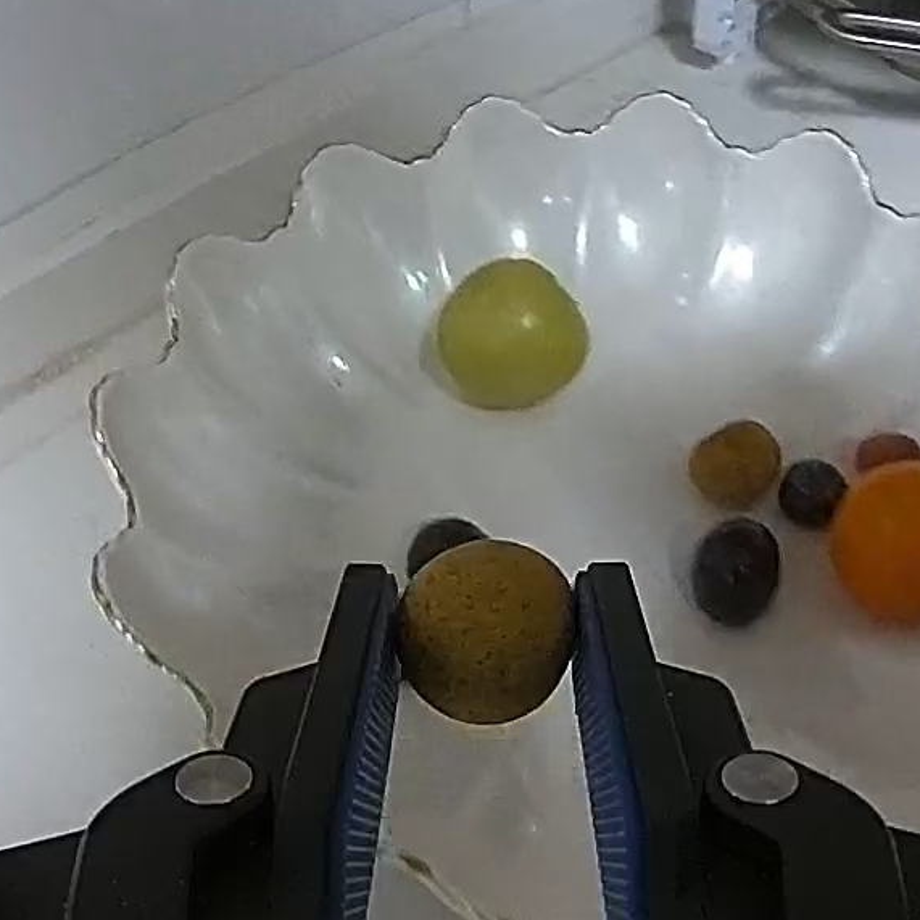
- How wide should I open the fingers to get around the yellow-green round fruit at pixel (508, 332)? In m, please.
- Something like 0.046 metres.
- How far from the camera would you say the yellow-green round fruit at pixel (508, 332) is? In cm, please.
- 29.8 centimetres or so.
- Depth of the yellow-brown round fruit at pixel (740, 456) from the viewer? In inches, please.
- Somewhere near 11.2 inches.
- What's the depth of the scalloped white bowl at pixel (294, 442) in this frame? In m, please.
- It's 0.305 metres away.
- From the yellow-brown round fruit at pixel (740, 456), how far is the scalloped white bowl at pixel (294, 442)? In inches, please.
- Best guess: 5.4 inches.
